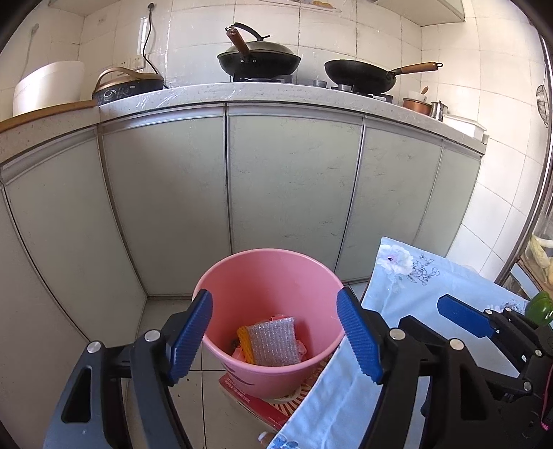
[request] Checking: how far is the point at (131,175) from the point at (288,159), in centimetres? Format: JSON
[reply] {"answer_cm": 46.0}
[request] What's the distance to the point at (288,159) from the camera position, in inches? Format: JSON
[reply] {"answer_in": 23.6}
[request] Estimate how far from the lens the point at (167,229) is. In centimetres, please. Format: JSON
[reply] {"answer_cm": 63.9}
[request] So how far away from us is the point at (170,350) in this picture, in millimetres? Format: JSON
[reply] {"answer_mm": 67}
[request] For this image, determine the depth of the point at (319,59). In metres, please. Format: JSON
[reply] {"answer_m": 0.903}
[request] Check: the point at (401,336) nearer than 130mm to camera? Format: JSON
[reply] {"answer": true}
